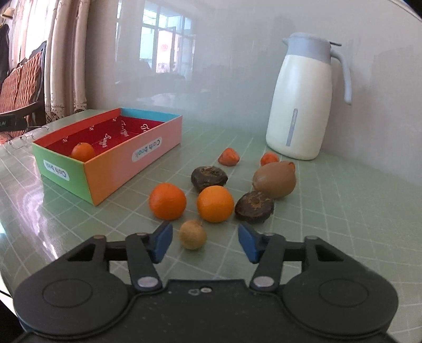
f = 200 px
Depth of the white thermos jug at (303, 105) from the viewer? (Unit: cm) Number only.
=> 31.8
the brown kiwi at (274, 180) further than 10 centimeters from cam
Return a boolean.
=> true
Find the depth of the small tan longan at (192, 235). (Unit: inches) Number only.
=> 6.5
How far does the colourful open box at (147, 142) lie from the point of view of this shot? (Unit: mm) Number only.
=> 274
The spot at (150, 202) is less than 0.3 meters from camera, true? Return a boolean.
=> true
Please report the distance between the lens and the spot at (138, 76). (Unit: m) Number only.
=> 0.559
